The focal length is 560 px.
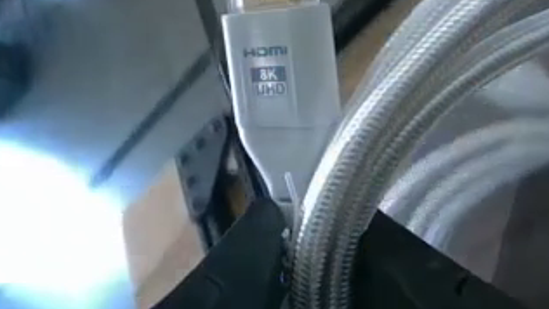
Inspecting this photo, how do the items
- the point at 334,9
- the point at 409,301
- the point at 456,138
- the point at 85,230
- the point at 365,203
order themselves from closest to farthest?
the point at 409,301 < the point at 365,203 < the point at 456,138 < the point at 334,9 < the point at 85,230

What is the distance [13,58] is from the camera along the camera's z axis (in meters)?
3.182

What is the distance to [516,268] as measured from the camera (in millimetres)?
270

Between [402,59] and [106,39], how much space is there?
2.679 m

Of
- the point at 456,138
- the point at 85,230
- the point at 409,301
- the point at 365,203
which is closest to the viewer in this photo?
the point at 409,301

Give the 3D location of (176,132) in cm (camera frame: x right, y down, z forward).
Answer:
(-35.7, -8.0, 203.4)

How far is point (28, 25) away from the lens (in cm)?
329.2

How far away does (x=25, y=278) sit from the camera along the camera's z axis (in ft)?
8.709

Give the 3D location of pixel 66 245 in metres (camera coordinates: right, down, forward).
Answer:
(-0.902, 0.394, 2.438)

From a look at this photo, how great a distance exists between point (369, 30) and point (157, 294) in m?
0.273

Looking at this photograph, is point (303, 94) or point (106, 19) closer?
point (303, 94)

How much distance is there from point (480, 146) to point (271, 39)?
14.4cm

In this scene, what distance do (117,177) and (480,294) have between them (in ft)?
7.498

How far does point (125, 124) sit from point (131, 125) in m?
0.050

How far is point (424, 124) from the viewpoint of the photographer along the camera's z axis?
0.299 ft

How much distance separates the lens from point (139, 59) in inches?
91.95

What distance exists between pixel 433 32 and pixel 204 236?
13.61 inches

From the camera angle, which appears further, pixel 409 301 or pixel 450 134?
pixel 450 134

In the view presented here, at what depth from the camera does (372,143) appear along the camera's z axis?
8.9cm

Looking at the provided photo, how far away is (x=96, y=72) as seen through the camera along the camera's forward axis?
8.501ft

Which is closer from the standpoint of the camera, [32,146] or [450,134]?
[450,134]

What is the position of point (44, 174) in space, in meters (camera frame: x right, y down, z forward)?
(-1.137, 0.097, 2.754)

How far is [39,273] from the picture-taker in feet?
8.423
